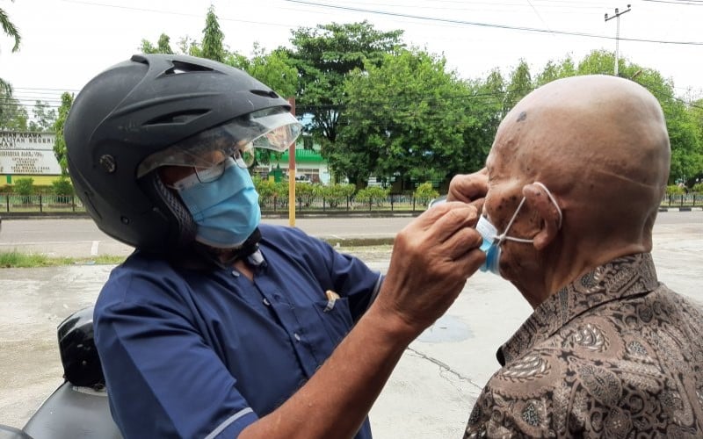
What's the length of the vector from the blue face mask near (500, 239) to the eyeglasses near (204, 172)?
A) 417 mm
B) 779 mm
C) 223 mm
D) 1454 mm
A
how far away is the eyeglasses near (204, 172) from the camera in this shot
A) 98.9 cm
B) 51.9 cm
A
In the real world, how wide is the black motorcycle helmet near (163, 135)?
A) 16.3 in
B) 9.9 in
B
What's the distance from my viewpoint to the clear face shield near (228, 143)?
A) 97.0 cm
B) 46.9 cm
A
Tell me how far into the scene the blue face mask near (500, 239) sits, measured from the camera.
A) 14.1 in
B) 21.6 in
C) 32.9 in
C
